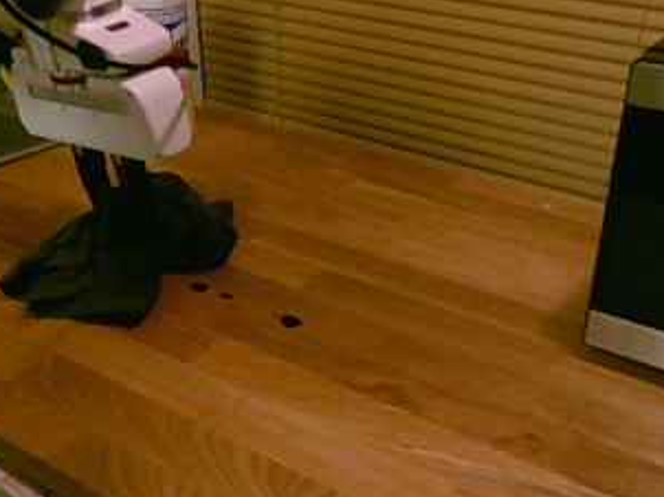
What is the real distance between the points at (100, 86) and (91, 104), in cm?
4.5
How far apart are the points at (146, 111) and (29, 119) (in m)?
0.183
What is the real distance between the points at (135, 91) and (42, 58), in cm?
8.9
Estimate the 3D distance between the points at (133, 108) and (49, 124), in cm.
13.1
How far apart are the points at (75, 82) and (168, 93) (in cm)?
8.4
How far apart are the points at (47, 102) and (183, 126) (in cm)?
15.1
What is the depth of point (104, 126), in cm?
73.2
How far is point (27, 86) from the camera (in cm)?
77.9
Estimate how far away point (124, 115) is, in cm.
70.7
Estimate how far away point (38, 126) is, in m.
0.799
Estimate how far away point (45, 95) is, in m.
0.773
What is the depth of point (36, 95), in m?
0.782
